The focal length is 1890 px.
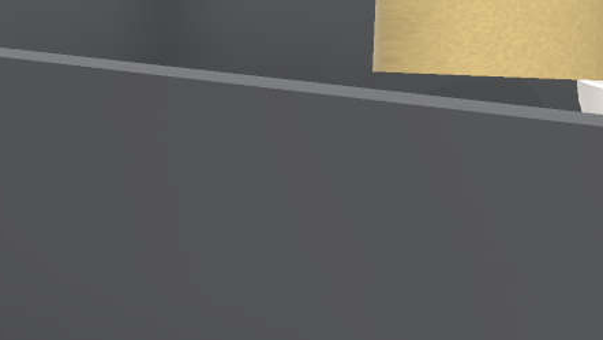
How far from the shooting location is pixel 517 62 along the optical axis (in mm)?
517

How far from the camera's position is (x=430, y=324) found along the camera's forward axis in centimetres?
28.7

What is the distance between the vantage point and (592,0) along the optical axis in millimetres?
523

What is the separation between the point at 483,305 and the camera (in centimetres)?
28.1

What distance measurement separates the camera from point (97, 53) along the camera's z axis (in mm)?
812

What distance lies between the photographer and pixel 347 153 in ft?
0.96
